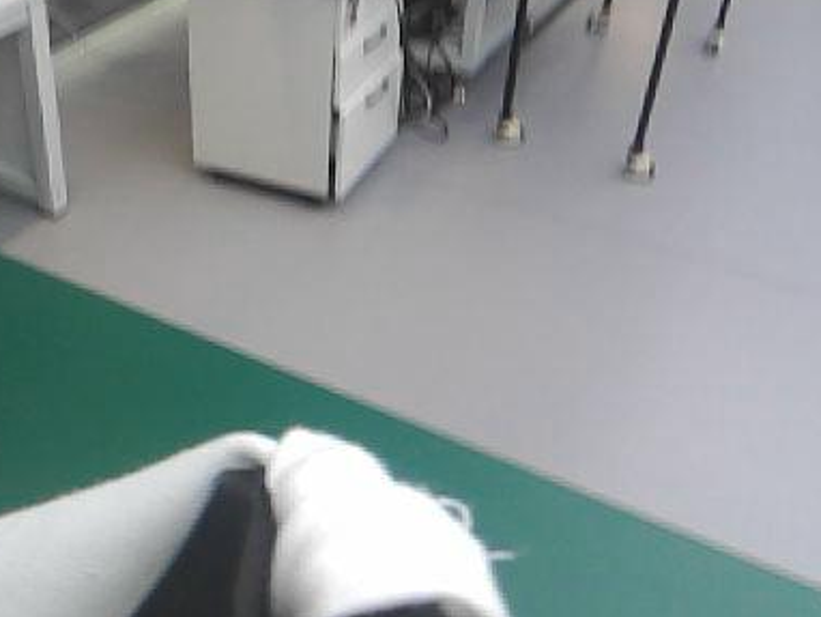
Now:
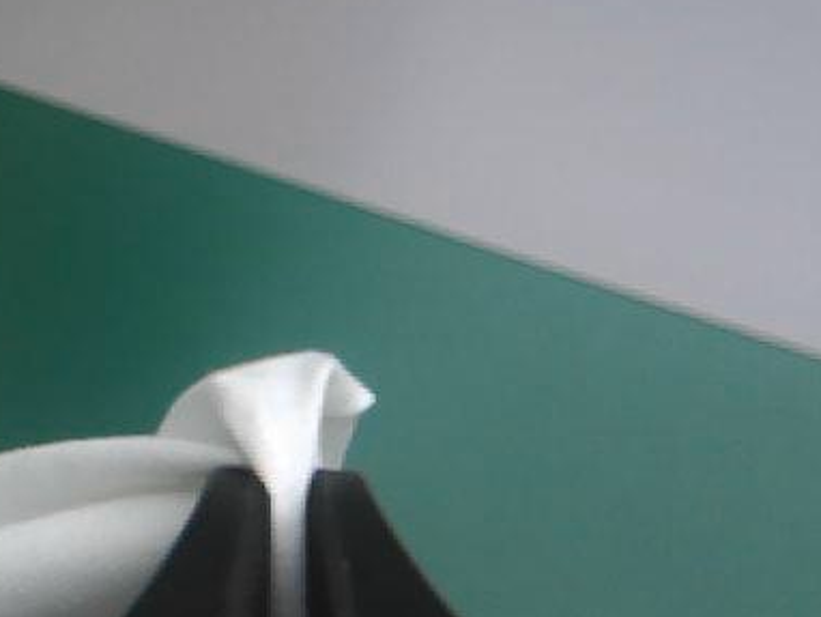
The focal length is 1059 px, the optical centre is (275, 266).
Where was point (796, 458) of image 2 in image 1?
out of view
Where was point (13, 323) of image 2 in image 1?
hidden
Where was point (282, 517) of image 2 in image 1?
moved
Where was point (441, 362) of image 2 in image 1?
out of view
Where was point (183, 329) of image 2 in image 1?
out of view
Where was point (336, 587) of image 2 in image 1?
on the gripper
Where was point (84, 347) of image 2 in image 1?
out of view
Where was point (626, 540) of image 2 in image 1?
out of view
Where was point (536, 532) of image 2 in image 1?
out of view
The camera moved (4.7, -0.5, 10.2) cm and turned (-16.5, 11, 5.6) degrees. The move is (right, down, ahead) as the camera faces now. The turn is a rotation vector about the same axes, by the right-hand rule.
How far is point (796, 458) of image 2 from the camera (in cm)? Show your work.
Same point in image 1: out of view, so can't triangulate
Depth ≈ 64.0 cm
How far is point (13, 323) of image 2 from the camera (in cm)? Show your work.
Same point in image 1: hidden, so can't triangulate
Depth ≈ 64.9 cm
